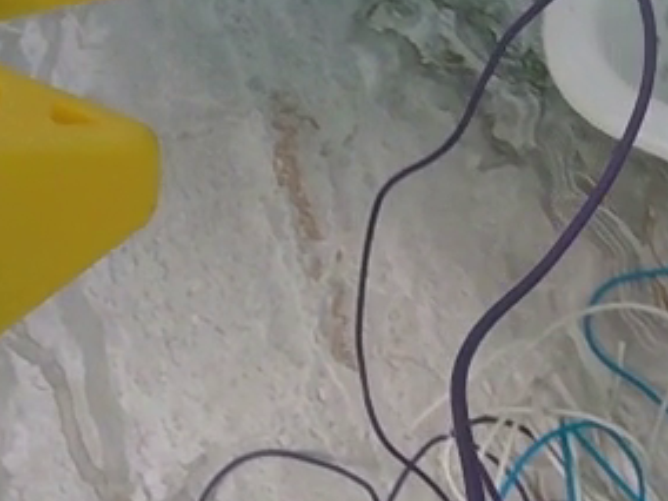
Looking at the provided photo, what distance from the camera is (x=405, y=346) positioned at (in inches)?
12.88

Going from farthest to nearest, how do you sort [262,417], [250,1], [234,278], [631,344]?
[250,1], [234,278], [262,417], [631,344]

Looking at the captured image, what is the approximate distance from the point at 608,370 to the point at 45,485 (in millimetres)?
208

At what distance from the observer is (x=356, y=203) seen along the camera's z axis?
357mm

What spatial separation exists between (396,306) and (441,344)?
0.022 metres

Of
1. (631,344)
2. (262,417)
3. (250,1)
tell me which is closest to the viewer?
(631,344)

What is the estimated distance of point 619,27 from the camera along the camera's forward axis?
0.244 meters

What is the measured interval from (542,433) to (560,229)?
0.075 metres

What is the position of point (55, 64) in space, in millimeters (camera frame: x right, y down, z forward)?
(-121, -81, 432)

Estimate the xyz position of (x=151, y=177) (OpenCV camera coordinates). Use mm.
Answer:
(-26, -10, 139)

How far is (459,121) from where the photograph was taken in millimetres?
357

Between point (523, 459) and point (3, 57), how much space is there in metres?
0.298

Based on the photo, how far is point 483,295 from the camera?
12.83 inches

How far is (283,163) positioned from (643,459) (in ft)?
0.592

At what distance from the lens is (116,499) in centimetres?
33.8

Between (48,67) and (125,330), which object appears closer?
(125,330)

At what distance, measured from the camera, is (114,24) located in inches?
16.97

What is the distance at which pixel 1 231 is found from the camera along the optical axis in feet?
0.398

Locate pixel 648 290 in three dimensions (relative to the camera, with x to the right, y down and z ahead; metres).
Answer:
(0.109, 0.014, 0.307)

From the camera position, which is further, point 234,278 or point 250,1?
point 250,1

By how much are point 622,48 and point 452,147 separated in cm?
11.7

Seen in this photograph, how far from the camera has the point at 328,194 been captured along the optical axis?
362 millimetres

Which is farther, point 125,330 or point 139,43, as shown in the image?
point 139,43
